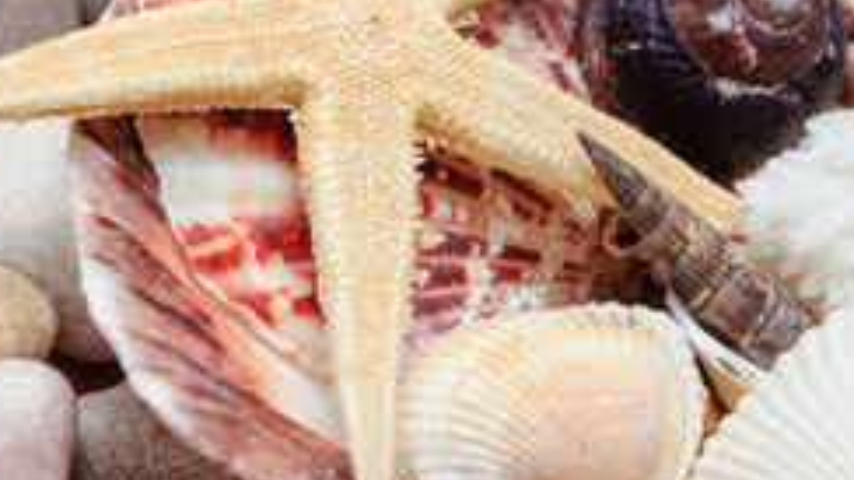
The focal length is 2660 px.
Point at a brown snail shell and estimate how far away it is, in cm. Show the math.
Location: (712, 43)
Edge pixels: (579, 1), (838, 82)
Size in pixels = √((838 - 579)² + (82 - 1)²) = 271 px
Physical size ≈ 3.0 cm
Distance from the camera = focal length × physical size / size in pixels = 2660 × 3.0 / 271 = 29.4 cm
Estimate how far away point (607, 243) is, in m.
0.29
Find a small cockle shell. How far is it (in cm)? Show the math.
Location: (551, 415)
Edge pixels: (400, 443), (701, 390)
Size in pixels = √((701 - 400)² + (443 - 390)²) = 306 px
Physical size ≈ 3.0 cm
Distance from the camera = focal length × physical size / size in pixels = 2660 × 3.0 / 306 = 26.1 cm
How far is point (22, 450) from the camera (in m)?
0.27
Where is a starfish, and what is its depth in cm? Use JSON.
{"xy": [334, 54], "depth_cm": 28.2}
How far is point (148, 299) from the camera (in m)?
0.27
